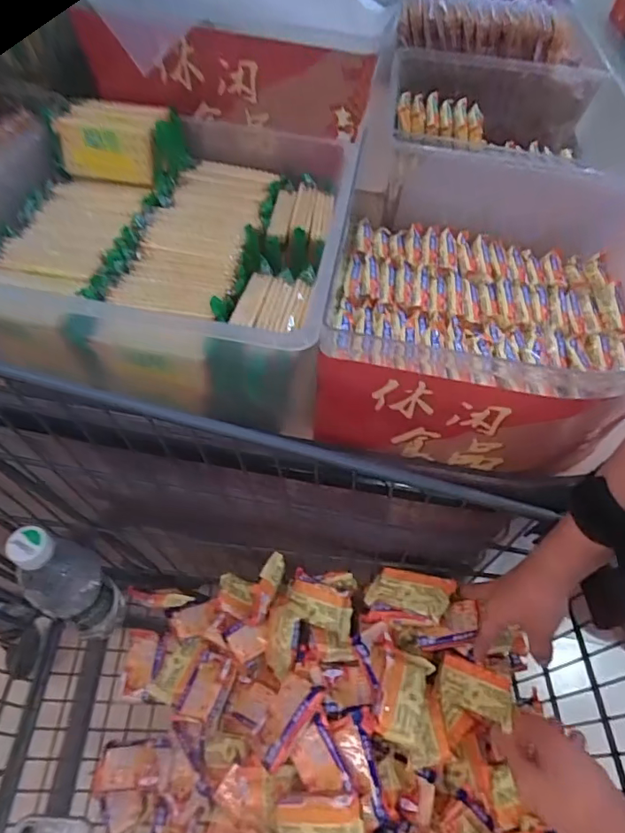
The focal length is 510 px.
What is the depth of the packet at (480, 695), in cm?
50.3
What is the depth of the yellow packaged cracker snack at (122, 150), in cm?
48.2
